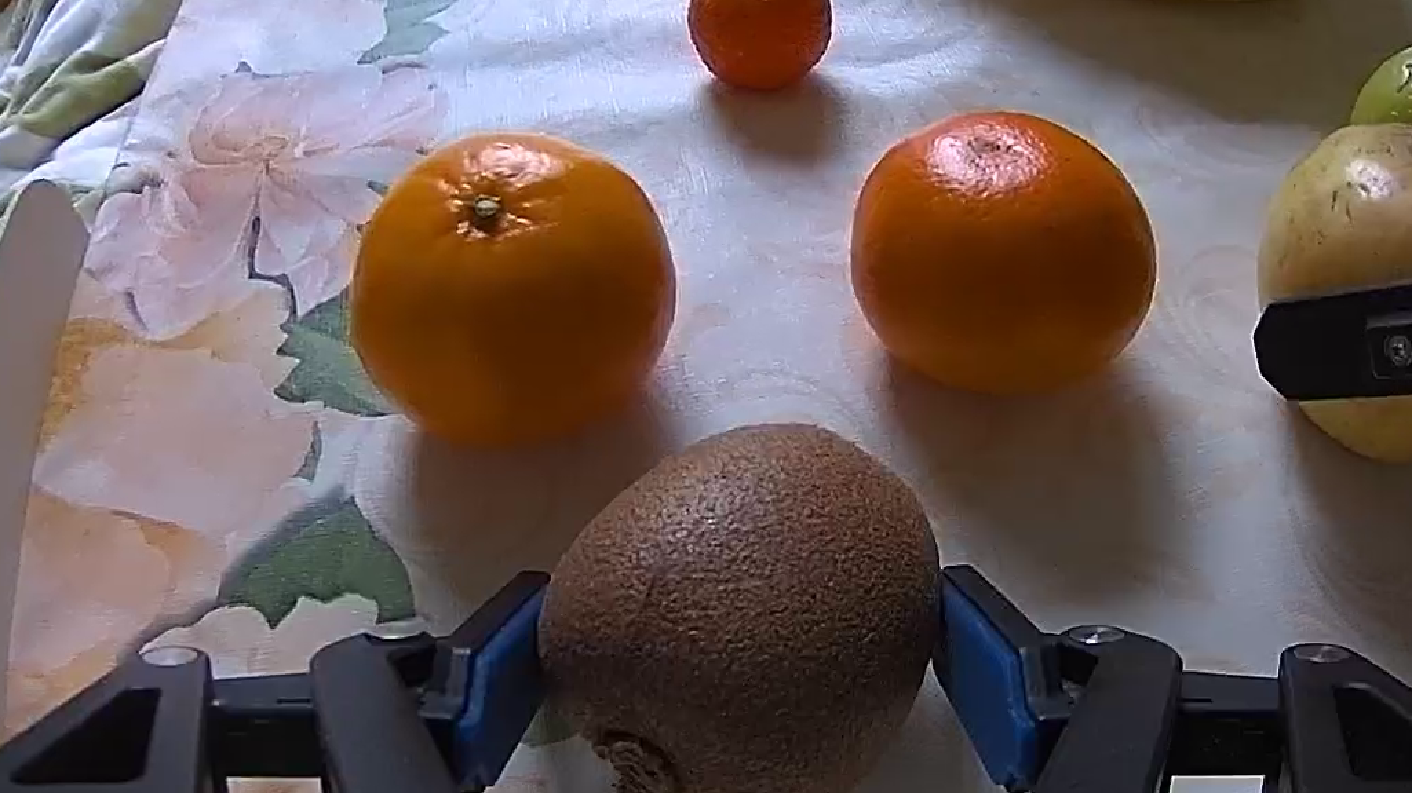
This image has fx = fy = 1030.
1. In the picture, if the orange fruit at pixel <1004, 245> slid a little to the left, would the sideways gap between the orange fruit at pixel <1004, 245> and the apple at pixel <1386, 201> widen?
yes
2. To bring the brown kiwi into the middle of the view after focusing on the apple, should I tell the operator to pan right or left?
left
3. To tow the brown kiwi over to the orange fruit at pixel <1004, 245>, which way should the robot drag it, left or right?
right
